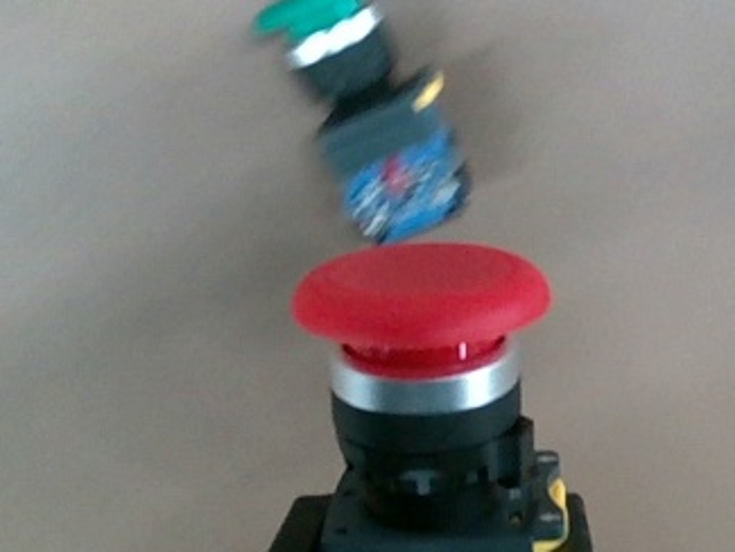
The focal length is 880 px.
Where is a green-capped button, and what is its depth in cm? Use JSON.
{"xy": [324, 3], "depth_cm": 25.0}
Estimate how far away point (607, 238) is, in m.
0.302
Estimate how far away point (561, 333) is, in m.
0.313
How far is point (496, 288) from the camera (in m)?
0.134
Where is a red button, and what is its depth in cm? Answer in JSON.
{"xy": [414, 308], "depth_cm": 12.8}
